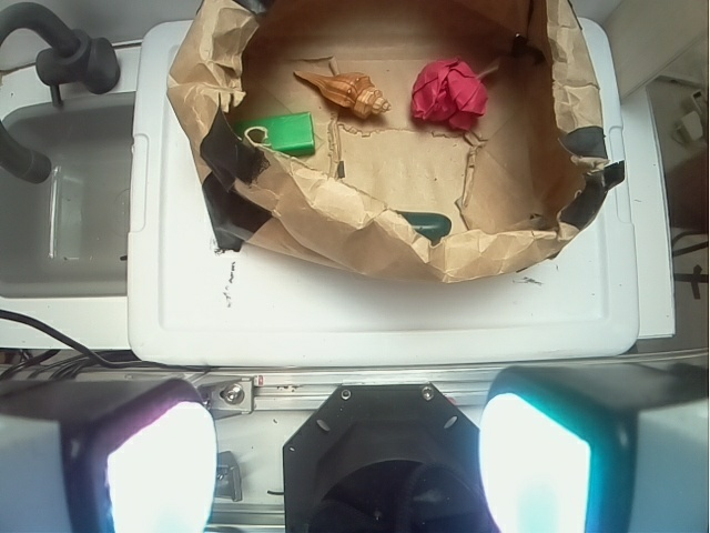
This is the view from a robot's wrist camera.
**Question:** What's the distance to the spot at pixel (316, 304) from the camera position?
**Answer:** 296 millimetres

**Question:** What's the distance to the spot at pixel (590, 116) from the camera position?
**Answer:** 186 millimetres

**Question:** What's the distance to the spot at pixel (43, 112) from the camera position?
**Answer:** 350 millimetres

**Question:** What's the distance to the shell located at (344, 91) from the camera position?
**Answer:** 276 millimetres

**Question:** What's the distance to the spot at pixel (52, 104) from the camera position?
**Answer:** 346 millimetres

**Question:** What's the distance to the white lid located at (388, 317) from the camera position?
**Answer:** 293 millimetres

